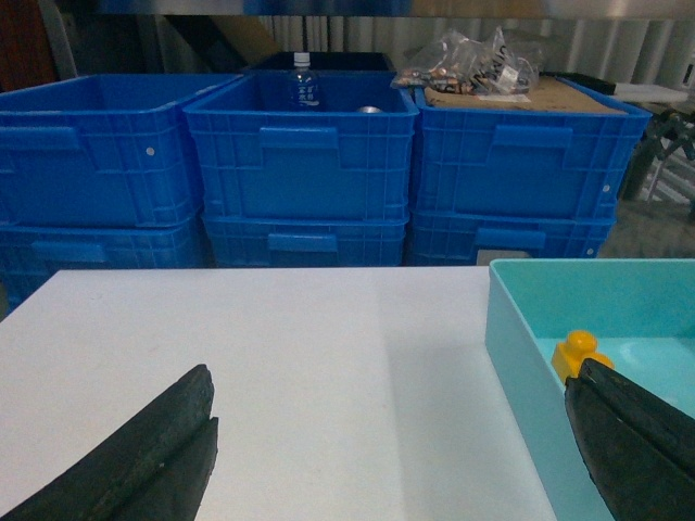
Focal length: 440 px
(1) Identify the one closer to the camera: point (230, 304) or point (615, 397). Tell me briefly.
Solution: Out of point (230, 304) and point (615, 397), closest to the camera is point (615, 397).
(2) Are the camera and point (510, 453) separated by more than 700 mm?
Solution: no
(3) Can you tell how far point (628, 452) is from the camera, in mm? Tell me briefly.
Solution: Measured from the camera, point (628, 452) is 83 mm away.
(4) How far away does point (502, 48) sit from the point where this was shot, in mm? Tell me briefly.
Solution: In this image, the depth of point (502, 48) is roughly 776 mm.
(5) In three-dimensional space, how far apart are point (335, 358) and point (510, 453), in mm? Tell me briefly.
Solution: The direct distance between point (335, 358) and point (510, 453) works out to 192 mm.
(6) Please estimate how far point (628, 452) lies from point (615, 397). Measure in mm. Tell me briefly.
Solution: Measured point to point, point (628, 452) and point (615, 397) are 10 mm apart.
